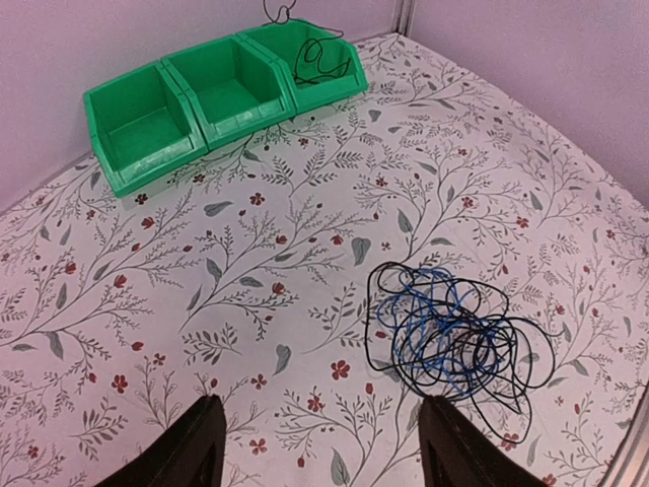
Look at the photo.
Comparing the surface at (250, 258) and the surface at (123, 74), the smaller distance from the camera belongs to the surface at (250, 258).
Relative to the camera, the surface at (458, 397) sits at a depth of 262 mm.
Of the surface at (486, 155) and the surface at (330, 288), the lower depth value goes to the surface at (330, 288).
